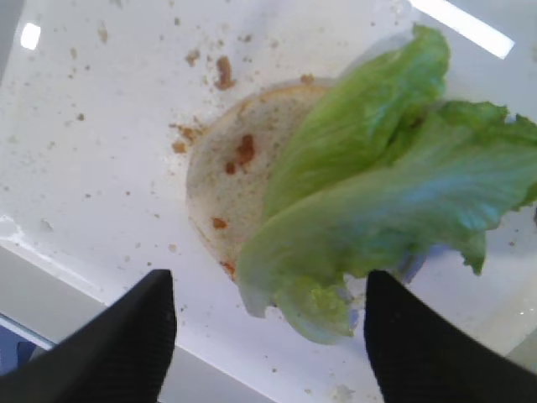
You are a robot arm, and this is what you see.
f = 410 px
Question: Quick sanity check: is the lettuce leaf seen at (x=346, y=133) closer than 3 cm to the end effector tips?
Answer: No.

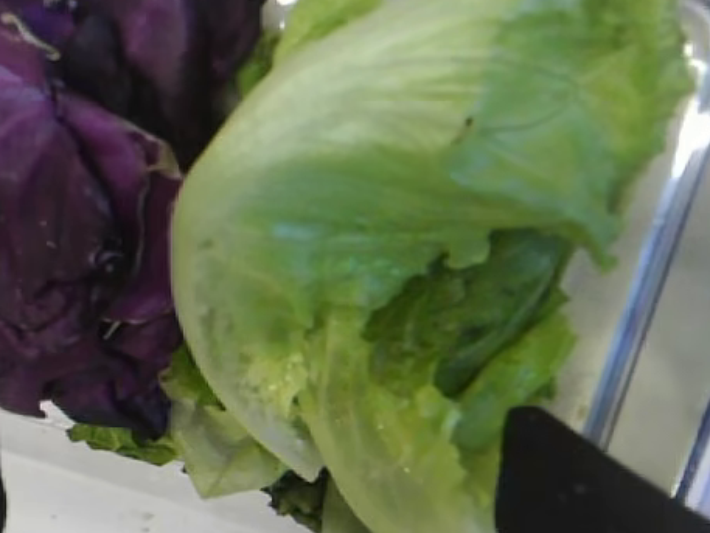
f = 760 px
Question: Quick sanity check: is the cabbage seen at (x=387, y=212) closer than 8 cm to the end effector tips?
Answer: Yes.

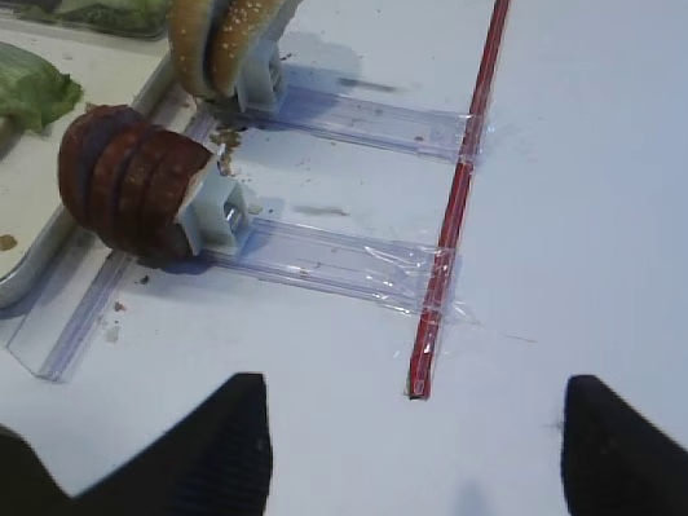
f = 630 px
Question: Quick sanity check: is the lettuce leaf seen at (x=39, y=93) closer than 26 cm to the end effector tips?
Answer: No.

